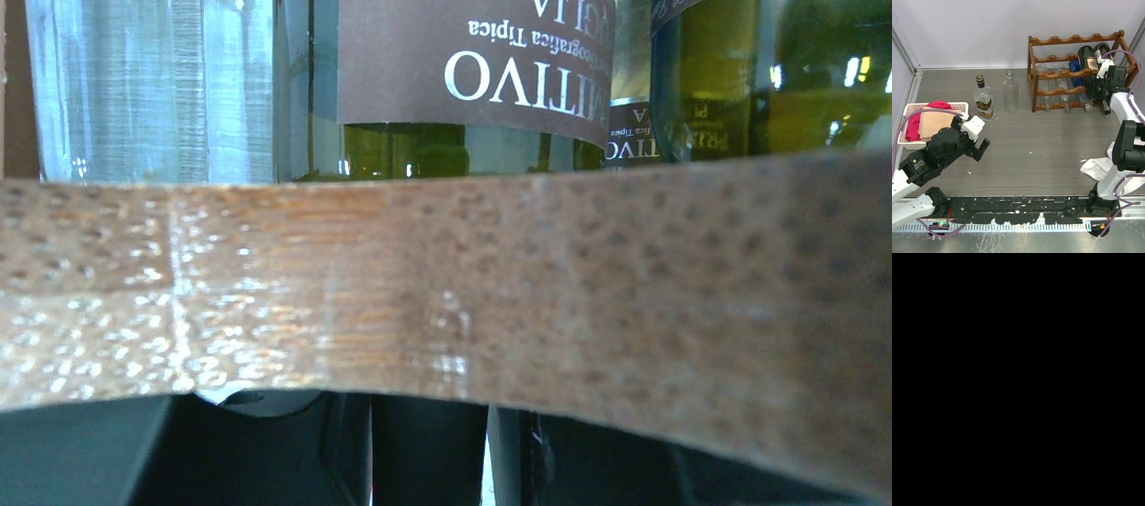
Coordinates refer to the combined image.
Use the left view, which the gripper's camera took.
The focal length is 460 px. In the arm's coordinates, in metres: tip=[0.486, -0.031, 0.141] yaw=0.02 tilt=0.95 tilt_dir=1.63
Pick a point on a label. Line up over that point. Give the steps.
Label: pixel (473, 63)
Spot straight below the gripper: (446, 305)
Error right in the picture ≈ 0.013 m
Error up in the picture ≈ 0.048 m
Picture right, in the arm's axes = (cos(yaw), sin(yaw)) = (cos(0.02), sin(0.02)) = (1.000, 0.020)
Picture up, in the arm's axes = (-sin(yaw), cos(yaw)) = (-0.020, 1.000)
Move = error right × picture right + error up × picture up = 0.013 × (1.000, 0.020) + 0.048 × (-0.020, 1.000) = (0.012, 0.048) m
Goal = tip + move = (0.486, -0.031) + (0.012, 0.048) = (0.498, 0.017) m
Length of the move = √(0.012² + 0.048²) = 0.049 m
Lined up to begin with (within 0.02 m)? 0.049 ≥ 0.02, so no
